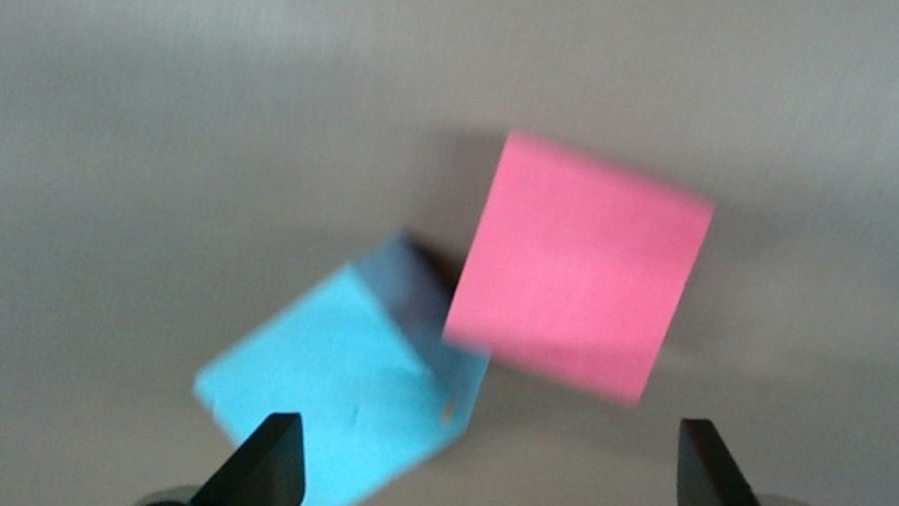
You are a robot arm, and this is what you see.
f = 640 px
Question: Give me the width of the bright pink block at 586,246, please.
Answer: Close to 0.058 m.

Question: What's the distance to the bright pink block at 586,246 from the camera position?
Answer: Somewhere near 0.173 m.

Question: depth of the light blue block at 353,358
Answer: I'd say 0.184 m.

